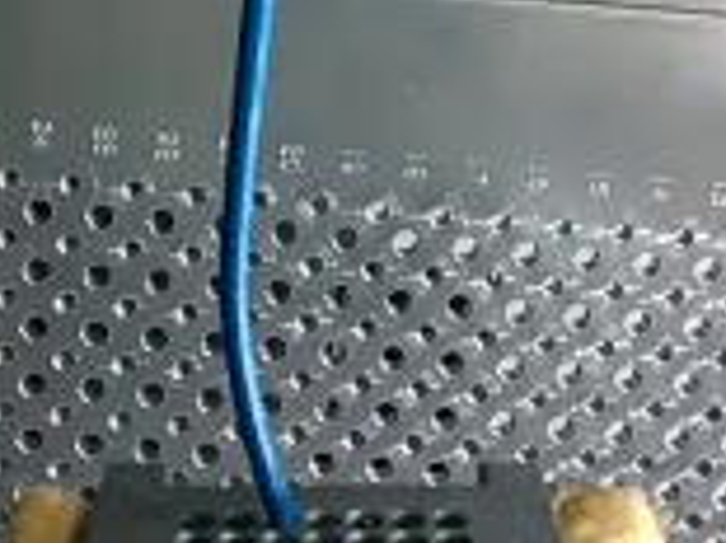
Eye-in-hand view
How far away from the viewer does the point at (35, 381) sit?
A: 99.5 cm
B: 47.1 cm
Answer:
B
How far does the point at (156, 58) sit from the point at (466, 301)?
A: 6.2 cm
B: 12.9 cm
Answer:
B
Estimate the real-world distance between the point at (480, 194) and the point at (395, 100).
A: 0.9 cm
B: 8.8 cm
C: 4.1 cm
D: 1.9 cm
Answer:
C
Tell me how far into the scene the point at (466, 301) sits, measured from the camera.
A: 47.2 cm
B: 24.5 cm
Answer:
A
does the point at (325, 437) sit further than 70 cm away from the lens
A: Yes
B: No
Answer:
B
